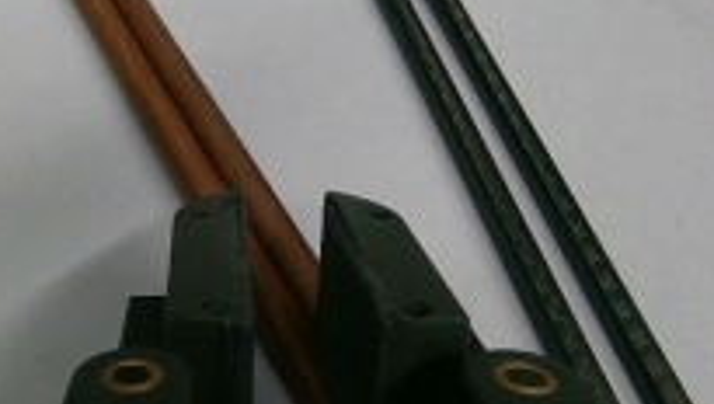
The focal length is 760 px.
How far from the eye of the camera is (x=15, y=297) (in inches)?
4.30

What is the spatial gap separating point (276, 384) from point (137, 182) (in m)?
0.046

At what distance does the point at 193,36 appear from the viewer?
140 mm

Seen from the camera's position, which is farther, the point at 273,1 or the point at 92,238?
the point at 273,1

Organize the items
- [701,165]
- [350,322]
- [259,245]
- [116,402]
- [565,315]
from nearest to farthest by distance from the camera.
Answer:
[116,402], [350,322], [259,245], [565,315], [701,165]

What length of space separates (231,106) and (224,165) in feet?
0.043

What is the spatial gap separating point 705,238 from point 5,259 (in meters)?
0.124

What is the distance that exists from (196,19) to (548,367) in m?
0.096

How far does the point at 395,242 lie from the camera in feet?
0.292

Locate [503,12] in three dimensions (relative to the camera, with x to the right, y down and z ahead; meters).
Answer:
(0.029, -0.039, 0.164)

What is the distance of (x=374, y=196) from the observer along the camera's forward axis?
13.6 centimetres

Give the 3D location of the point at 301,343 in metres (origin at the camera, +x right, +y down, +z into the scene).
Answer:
(-0.008, 0.018, 0.099)

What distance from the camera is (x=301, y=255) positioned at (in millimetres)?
106

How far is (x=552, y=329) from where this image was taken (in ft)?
0.431

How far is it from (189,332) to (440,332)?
0.080ft

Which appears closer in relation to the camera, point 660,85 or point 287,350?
point 287,350

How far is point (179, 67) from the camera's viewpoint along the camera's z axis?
13.4cm

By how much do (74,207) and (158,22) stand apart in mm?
40

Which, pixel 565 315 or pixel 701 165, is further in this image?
pixel 701 165

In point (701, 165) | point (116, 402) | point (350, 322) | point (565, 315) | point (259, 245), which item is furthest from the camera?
point (701, 165)

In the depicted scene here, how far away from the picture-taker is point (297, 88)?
14.1cm

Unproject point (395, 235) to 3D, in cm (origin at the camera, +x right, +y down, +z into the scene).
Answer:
(0.4, 0.4, 9.1)

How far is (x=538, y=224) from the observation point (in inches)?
5.64
